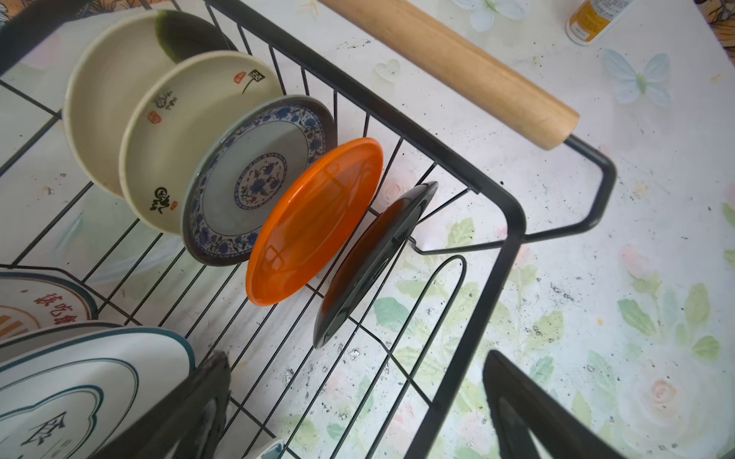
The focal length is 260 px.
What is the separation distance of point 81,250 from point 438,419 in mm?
365

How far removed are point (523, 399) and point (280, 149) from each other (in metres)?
0.20

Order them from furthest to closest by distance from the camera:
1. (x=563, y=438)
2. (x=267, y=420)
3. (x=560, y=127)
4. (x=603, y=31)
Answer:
1. (x=603, y=31)
2. (x=267, y=420)
3. (x=560, y=127)
4. (x=563, y=438)

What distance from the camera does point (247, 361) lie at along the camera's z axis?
0.26 meters

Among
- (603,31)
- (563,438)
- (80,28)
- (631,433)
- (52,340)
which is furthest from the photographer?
(603,31)

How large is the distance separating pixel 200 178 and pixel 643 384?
0.48 meters

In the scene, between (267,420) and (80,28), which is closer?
(267,420)

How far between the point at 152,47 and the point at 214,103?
0.05 metres

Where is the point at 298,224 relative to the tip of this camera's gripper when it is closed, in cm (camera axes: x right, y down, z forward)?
(-4.1, -4.9, 8.8)

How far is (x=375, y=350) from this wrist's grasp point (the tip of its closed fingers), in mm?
197

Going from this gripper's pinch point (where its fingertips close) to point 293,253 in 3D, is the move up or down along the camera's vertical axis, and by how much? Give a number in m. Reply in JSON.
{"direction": "up", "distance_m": 0.027}

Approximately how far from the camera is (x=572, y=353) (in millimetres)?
290

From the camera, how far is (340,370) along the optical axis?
0.27m

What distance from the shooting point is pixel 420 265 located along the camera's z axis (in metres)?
0.29

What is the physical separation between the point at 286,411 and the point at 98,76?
29.1 centimetres

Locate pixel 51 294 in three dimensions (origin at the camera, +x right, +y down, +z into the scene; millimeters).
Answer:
(-241, 54, 202)

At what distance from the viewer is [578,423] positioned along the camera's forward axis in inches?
2.48

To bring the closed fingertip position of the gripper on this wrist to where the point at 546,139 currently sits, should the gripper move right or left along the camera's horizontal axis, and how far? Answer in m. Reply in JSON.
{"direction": "right", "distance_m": 0.085}

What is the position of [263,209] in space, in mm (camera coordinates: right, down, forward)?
(-87, -10, 238)

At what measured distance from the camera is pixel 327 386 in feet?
0.87

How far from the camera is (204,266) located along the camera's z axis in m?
0.27

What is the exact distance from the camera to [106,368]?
17.6 centimetres

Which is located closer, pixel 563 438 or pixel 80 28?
pixel 563 438

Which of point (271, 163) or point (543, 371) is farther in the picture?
point (543, 371)

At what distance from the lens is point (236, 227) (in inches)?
8.57

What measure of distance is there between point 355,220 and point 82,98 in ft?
0.69

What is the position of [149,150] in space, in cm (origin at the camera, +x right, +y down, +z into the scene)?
(-13.3, -4.2, 16.4)
